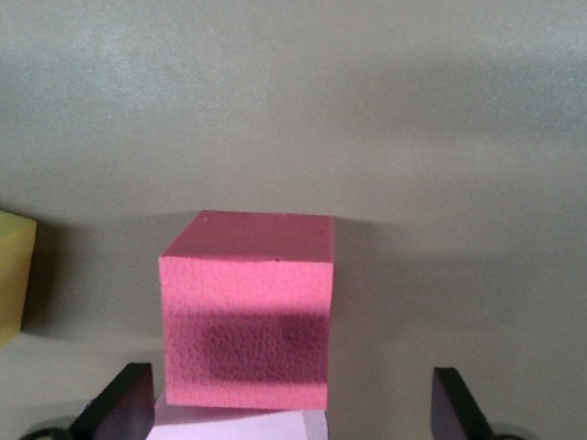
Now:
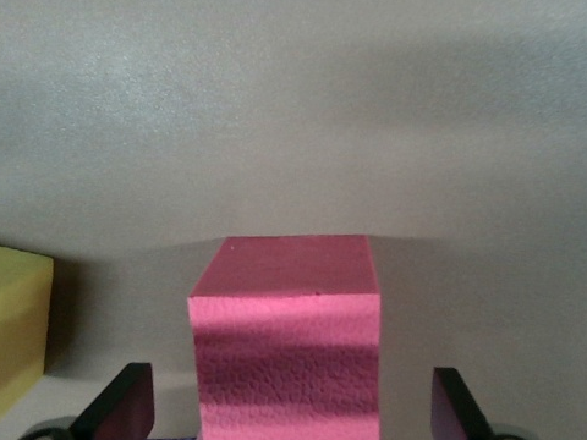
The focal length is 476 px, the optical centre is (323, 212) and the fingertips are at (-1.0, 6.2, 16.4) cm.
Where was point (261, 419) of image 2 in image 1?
[220, 374]
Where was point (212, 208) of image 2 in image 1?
[189, 182]
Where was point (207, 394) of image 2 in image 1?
[171, 347]
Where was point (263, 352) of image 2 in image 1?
[224, 311]
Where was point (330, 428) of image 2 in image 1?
[283, 385]
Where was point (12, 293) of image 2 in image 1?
out of view
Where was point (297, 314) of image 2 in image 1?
[257, 277]
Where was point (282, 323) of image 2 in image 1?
[243, 285]
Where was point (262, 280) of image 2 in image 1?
[229, 247]
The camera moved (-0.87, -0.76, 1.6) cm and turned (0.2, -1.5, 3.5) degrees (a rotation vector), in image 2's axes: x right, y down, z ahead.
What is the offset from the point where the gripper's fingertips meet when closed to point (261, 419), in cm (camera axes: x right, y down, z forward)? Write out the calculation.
Match in image 1: (220, 374)
Lens distortion: small
Without the rotation = (220, 374) rotated by (-0.2, 1.5, -3.5) degrees = (243, 381)
Shift in y = 381 - 419 = -38 px
Pixels from centre = 381 - 212 = 169 px
Depth = (focal length * move down - pixels from centre * move ahead) / shift = (476 * (-0.76) - 169 * 1.6) / (-38) = (-361.76 - 270.4) / (-38) = -632.16 / (-38) = 16.6 cm
Right of the camera = (x - centre x) * depth / focal length = (261 - 323) * 16.6 / 476 = -2.2 cm
Down from the camera = (y - centre y) * depth / focal length = (419 - 212) * 16.6 / 476 = 7.2 cm
Offset = (right, down, depth) - fingertips = (-2.2, 7.2, 16.6) - (-1.0, 6.2, 16.4) = (-1.2, 1.0, 0.2) cm
Between the fingers? maybe
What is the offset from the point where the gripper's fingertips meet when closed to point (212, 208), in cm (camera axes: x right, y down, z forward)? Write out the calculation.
Match in image 1: (189, 182)
Lens distortion: small
Without the rotation = (189, 182) rotated by (-0.2, 1.5, -3.5) degrees = (201, 192)
Shift in y = 192 - 208 = -16 px
Pixels from centre = 192 - 212 = -20 px
Depth = (focal length * move down - pixels from centre * move ahead) / shift = (476 * (-0.76) - (-20) * 1.6) / (-16) = (-361.76 - (-32)) / (-16) = -329.76 / (-16) = 20.6 cm
Right of the camera = (x - centre x) * depth / focal length = (212 - 323) * 20.6 / 476 = -4.8 cm
Down from the camera = (y - centre y) * depth / focal length = (208 - 212) * 20.6 / 476 = -0.2 cm
Offset = (right, down, depth) - fingertips = (-4.8, -0.2, 20.6) - (-1.0, 6.2, 16.4) = (-3.8, -6.4, 4.2) cm
Between the fingers? no
